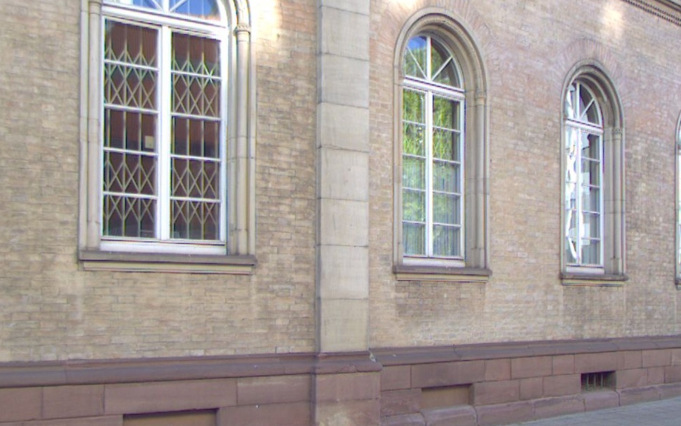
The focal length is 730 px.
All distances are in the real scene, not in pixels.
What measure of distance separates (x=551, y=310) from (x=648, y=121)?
12.0ft

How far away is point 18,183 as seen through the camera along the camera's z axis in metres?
5.75

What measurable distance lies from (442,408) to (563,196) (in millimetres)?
3925

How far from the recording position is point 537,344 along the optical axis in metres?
9.23

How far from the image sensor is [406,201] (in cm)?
857

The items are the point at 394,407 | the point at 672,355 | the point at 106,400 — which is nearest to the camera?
the point at 106,400

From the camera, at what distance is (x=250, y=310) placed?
663 centimetres

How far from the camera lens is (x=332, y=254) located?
697 cm

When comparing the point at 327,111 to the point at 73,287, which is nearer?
the point at 73,287

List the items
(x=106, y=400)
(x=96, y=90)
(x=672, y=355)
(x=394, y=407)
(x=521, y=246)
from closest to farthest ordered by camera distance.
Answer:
(x=106, y=400) < (x=96, y=90) < (x=394, y=407) < (x=521, y=246) < (x=672, y=355)

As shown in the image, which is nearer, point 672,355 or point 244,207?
point 244,207

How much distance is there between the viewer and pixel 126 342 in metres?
6.00

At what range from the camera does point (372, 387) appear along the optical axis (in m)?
6.93

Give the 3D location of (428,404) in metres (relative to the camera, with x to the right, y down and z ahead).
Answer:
(0.98, 2.05, 8.00)

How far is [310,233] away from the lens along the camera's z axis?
6.98 m

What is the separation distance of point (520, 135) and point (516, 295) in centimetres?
195

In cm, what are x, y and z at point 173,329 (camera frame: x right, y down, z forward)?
(-145, 97, 623)

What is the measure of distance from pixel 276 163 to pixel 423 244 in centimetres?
239

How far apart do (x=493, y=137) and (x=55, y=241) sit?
5.40m

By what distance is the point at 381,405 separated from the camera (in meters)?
7.55

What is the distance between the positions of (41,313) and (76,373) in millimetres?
529

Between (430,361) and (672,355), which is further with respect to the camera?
(672,355)

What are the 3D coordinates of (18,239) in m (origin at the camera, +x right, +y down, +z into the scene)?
(-2.54, 0.20, 5.69)
